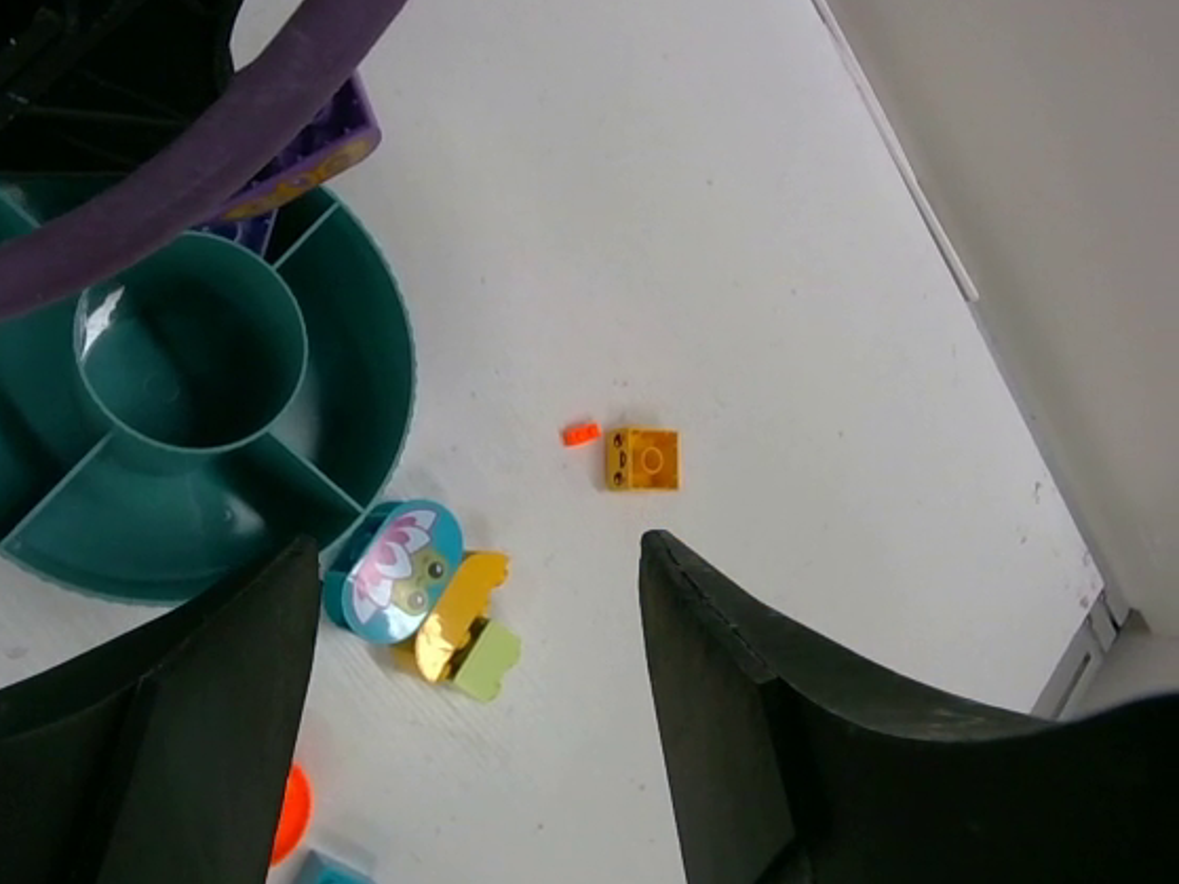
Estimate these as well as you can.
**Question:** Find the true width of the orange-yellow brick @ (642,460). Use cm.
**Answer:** about 4.0 centimetres

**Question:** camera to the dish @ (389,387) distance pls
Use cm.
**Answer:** about 29.6 centimetres

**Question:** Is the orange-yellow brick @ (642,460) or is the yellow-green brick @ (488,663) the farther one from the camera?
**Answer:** the orange-yellow brick

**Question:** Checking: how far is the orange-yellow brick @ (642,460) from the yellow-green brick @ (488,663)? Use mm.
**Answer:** about 129 millimetres

